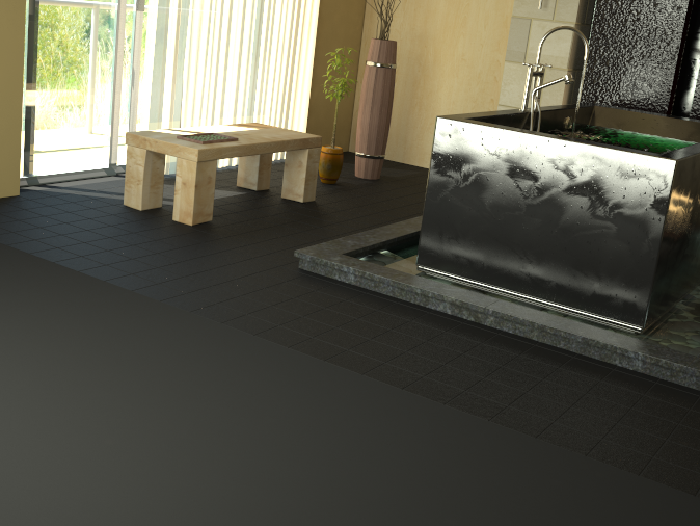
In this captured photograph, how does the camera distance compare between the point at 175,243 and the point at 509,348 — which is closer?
the point at 509,348

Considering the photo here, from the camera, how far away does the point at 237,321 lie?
136 inches

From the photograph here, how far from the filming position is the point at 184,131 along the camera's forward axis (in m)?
5.10

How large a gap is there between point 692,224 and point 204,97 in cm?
316

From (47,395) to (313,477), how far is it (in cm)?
85

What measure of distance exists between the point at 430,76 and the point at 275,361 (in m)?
4.43

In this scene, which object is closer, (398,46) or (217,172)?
(217,172)

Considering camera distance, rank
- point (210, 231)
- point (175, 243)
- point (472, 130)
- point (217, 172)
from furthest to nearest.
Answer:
point (217, 172)
point (210, 231)
point (175, 243)
point (472, 130)

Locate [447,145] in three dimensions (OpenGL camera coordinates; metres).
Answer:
(0.44, 0.53, -4.13)

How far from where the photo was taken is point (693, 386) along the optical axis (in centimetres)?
336

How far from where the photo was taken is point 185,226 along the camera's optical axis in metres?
4.70

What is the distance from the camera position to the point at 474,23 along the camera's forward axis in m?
6.83

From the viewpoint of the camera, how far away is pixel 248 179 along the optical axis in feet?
18.7

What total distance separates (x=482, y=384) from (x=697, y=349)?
1106mm

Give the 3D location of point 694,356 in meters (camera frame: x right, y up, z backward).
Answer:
(1.27, -0.34, -3.45)

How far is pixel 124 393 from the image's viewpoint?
276 cm

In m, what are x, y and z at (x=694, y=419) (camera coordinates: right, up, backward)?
(1.14, -0.51, -3.09)

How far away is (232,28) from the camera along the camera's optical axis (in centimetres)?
595

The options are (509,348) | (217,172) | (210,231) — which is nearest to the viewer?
(509,348)

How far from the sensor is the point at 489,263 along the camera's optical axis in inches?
162

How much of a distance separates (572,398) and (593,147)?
3.79 feet

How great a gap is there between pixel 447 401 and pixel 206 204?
2.20m

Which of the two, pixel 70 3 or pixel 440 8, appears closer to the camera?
pixel 70 3
